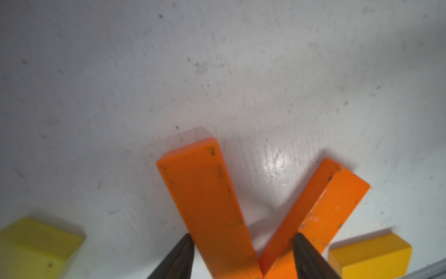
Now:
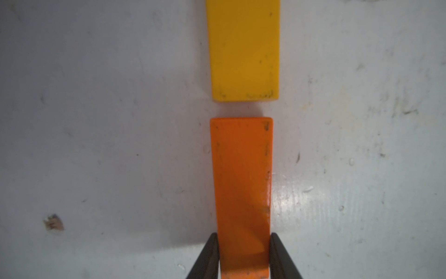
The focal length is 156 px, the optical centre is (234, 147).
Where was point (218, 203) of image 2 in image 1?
moved
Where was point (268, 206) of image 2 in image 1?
moved
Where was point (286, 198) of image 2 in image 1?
moved
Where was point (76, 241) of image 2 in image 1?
out of view
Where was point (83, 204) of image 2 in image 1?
out of view
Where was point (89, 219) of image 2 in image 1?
out of view
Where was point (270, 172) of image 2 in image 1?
moved
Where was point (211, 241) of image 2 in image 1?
on the gripper
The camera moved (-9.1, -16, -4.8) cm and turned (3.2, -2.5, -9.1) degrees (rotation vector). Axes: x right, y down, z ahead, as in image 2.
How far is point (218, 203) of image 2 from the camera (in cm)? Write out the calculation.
Same point in image 1: it moved, so can't triangulate
Estimated depth: about 7.6 cm
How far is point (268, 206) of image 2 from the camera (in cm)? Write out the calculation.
Same point in image 1: it moved, so can't triangulate
Estimated depth: about 7.7 cm
